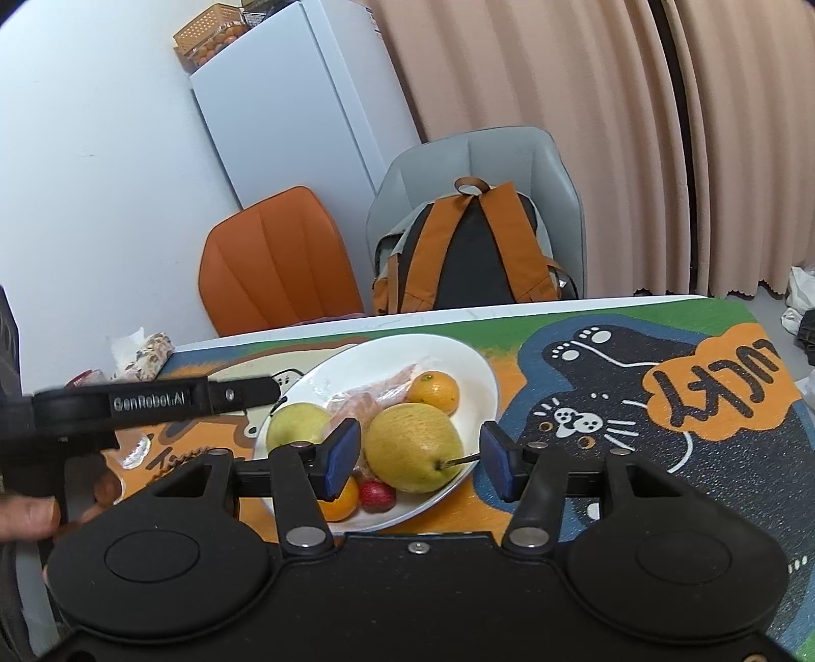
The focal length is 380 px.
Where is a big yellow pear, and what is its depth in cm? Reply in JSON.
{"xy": [413, 443], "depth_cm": 21.2}
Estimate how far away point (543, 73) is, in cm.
102.1
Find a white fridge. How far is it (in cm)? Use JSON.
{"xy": [291, 112], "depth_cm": 90.8}
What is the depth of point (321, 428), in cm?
26.0
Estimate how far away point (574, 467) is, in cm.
8.5
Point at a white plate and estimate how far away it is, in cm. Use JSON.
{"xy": [479, 377], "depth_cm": 28.9}
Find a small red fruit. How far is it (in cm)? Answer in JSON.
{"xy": [377, 495], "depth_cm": 23.3}
